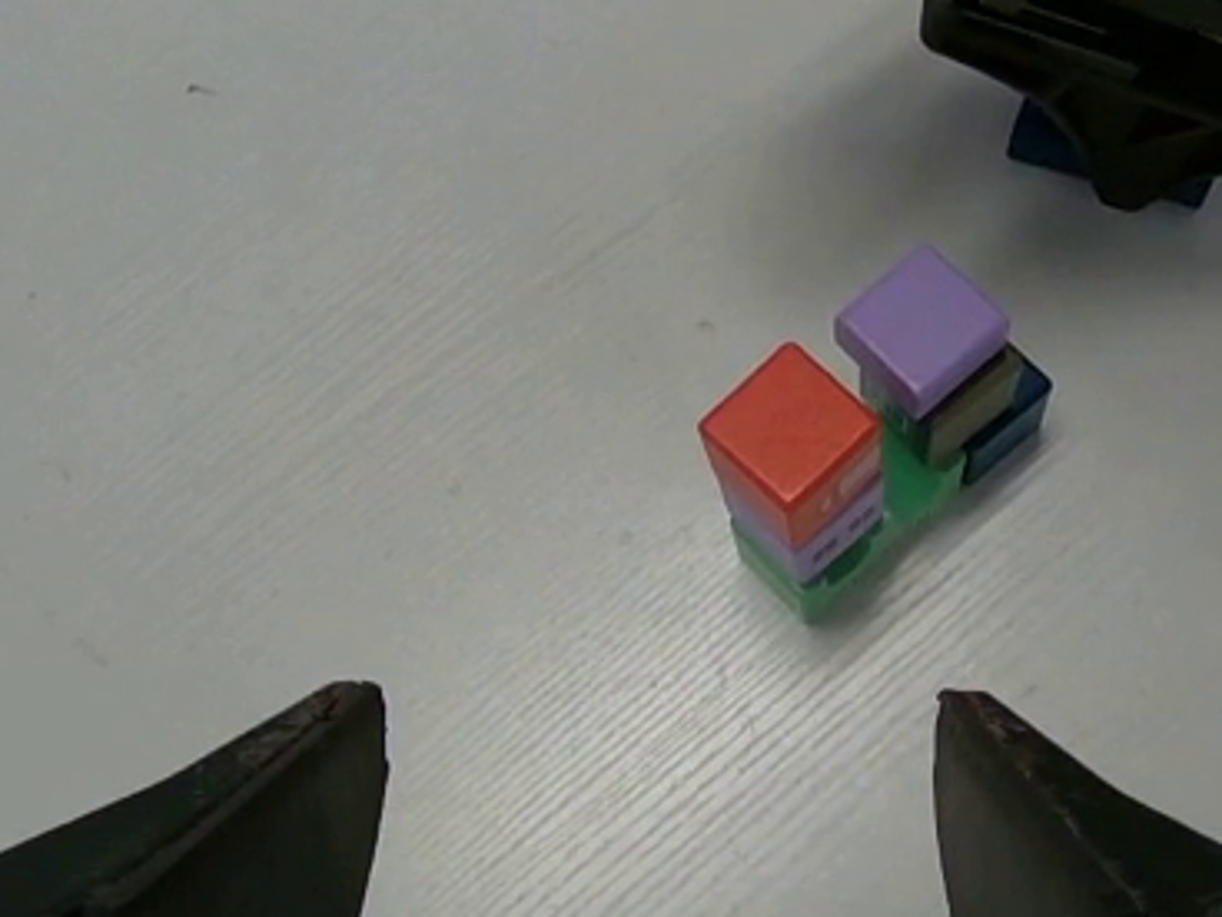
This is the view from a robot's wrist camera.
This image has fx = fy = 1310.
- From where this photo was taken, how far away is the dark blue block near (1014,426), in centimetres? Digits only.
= 35.1
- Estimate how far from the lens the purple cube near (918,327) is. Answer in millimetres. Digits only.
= 308
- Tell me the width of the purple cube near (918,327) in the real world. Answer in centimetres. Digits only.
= 3.2
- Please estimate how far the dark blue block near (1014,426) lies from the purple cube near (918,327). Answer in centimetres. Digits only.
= 5.7
